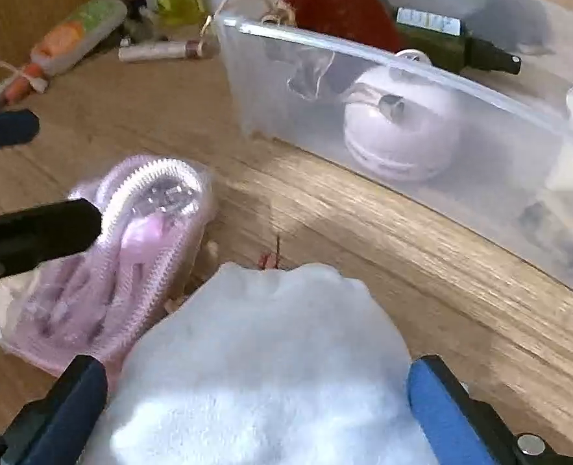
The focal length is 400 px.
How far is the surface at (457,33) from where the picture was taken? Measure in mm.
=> 216 mm.
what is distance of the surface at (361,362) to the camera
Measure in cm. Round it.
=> 10 cm.
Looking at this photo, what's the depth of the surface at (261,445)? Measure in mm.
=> 84 mm.
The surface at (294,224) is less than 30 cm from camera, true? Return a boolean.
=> True
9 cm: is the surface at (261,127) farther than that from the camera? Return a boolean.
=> True
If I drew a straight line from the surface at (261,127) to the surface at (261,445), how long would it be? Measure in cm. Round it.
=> 18 cm.
